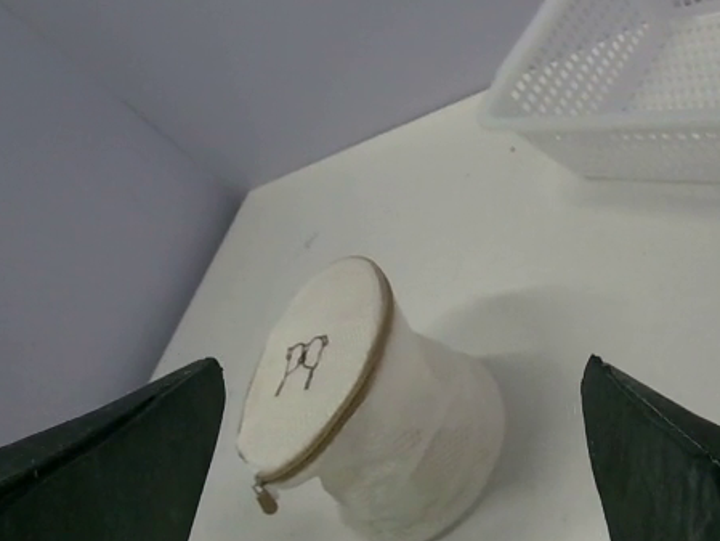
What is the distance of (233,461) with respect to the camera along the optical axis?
0.645 meters

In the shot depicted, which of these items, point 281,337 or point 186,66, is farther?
point 186,66

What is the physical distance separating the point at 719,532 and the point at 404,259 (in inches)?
22.59

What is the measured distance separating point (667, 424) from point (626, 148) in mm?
385

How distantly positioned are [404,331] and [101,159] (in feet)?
2.393

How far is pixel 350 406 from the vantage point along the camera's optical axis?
0.356 meters

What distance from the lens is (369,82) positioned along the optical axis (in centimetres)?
81.7

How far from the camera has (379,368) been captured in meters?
0.365

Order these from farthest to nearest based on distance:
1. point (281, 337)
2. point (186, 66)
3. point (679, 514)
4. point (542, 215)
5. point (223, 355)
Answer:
point (186, 66) > point (223, 355) > point (542, 215) > point (281, 337) > point (679, 514)

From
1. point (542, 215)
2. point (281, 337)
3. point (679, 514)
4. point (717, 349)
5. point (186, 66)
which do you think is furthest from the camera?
point (186, 66)

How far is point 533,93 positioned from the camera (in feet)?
1.739

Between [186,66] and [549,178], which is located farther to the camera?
[186,66]

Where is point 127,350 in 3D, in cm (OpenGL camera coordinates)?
(-33.2, -11.6, -93.6)

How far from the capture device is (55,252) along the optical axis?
89.5 centimetres

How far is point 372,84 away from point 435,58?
99 mm

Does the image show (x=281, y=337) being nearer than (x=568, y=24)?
Yes

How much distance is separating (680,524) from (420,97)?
30.18 inches

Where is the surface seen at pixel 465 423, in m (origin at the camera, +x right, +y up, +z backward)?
(0.071, -0.102, -0.414)

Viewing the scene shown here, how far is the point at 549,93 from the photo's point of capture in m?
0.536

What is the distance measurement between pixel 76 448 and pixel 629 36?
0.603m

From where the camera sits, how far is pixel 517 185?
0.595 metres

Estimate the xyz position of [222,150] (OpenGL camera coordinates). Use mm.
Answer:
(-216, 190, -1033)

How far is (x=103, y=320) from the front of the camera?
92.1 cm
